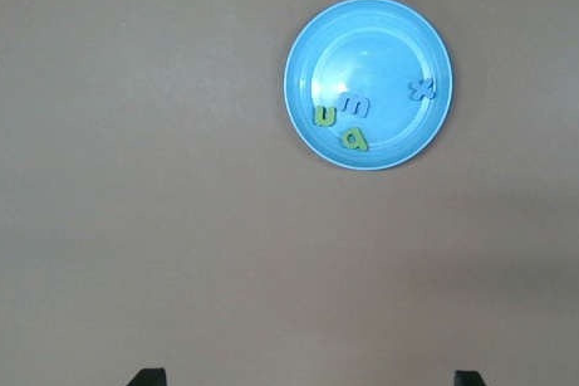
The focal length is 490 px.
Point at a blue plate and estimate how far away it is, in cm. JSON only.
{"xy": [368, 39], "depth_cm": 58.3}
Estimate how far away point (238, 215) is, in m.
0.638
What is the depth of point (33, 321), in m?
0.687
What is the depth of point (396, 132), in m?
0.599
